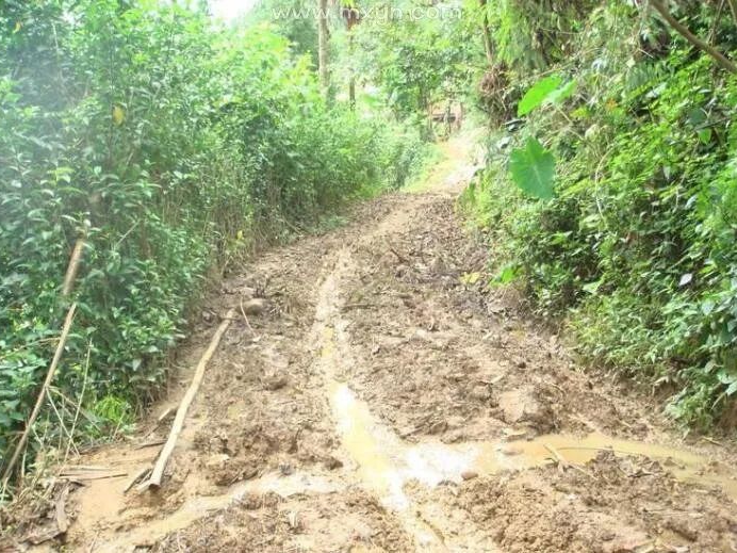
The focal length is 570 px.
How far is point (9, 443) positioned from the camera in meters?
3.69

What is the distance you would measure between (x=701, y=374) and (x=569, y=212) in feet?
7.54

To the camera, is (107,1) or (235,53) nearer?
(107,1)

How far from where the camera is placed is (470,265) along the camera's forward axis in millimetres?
7669

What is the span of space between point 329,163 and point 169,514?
8667 millimetres

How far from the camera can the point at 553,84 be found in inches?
96.7

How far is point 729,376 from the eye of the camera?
139 inches

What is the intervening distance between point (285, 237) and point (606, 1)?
19.5ft

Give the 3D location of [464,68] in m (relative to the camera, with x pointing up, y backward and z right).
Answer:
(3.33, -9.15, 1.54)

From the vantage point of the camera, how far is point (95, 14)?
182 inches

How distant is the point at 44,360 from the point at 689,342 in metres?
4.40

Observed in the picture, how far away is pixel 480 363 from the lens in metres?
4.99

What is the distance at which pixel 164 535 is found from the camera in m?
3.22

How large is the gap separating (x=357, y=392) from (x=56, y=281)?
2522 millimetres

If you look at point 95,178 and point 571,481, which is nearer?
point 571,481

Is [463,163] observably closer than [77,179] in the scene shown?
No

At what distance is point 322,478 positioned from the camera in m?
3.71

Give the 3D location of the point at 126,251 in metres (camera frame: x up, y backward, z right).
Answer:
(0.21, -4.92, -2.09)

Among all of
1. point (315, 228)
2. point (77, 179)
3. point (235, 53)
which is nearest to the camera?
point (77, 179)

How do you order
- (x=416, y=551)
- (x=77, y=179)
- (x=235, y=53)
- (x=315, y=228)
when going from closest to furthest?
(x=416, y=551) → (x=77, y=179) → (x=235, y=53) → (x=315, y=228)

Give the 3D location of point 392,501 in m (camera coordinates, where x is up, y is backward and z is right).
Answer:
(-1.36, -3.45, 0.14)

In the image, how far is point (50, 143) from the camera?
14.6 feet

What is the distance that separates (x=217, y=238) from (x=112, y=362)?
321 cm
